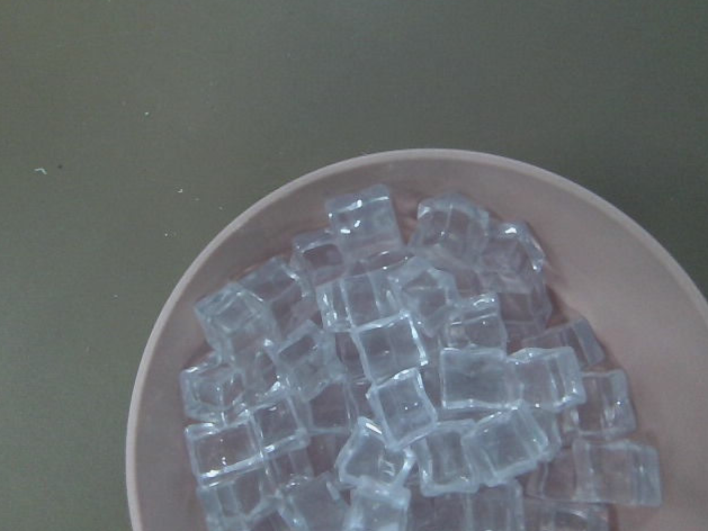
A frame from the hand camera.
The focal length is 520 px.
Looking through the camera, point (529,86) is about 0.27 metres away.
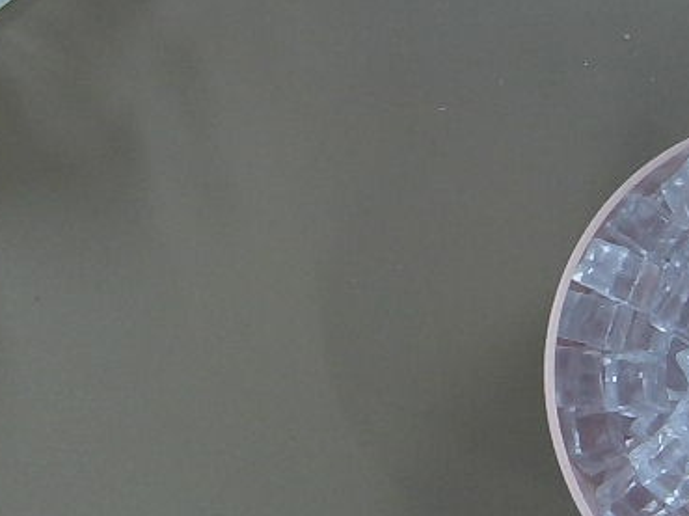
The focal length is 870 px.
Looking through the camera, point (114,405) is about 0.41 metres away.
